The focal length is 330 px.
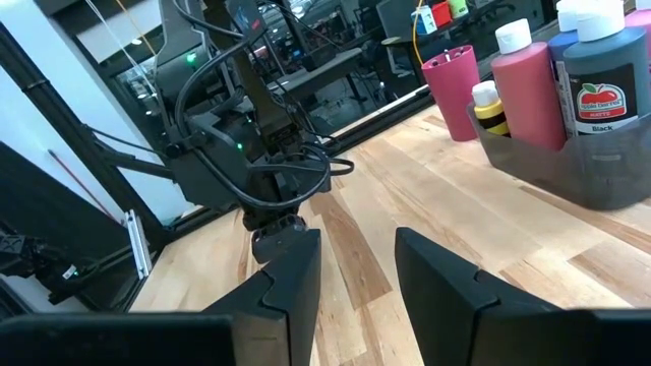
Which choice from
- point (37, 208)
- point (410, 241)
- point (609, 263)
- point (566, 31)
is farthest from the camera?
point (37, 208)

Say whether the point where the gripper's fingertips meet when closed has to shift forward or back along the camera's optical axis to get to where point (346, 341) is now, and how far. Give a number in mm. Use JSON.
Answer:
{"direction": "forward", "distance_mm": 190}

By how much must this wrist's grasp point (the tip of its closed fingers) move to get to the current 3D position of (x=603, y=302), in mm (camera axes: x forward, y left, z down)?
(118, -178, 63)

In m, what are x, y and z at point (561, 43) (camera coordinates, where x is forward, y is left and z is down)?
(0.285, -0.200, -0.124)

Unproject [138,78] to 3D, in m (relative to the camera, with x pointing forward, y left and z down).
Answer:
(3.562, 2.124, -1.158)

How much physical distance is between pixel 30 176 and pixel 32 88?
299.6 cm

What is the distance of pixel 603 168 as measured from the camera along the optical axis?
273 millimetres

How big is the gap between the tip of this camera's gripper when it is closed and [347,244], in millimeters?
329

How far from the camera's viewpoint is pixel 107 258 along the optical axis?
790mm

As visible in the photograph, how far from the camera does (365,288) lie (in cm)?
34.8

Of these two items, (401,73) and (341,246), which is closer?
(341,246)

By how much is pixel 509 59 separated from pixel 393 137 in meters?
0.380

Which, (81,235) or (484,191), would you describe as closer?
(484,191)

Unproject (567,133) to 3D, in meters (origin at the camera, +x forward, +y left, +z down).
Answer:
(0.310, -0.221, -0.049)

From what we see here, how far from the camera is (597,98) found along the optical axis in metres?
0.258

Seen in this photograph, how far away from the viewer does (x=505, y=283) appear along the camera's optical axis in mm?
68

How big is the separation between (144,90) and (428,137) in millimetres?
3871

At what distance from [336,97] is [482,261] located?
13.413 ft

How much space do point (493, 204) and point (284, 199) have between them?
0.235 meters

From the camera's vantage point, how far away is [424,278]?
0.080 m

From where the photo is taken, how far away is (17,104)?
3.102 metres

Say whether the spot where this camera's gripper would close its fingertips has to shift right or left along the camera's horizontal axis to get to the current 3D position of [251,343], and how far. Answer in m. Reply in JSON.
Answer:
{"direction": "left", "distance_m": 0.020}

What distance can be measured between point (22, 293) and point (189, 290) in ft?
1.758

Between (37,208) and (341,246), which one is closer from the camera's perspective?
(341,246)

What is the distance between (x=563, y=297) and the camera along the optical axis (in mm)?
244

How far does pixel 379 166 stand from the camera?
0.595 meters

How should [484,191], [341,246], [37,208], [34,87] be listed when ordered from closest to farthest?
1. [484,191]
2. [341,246]
3. [34,87]
4. [37,208]
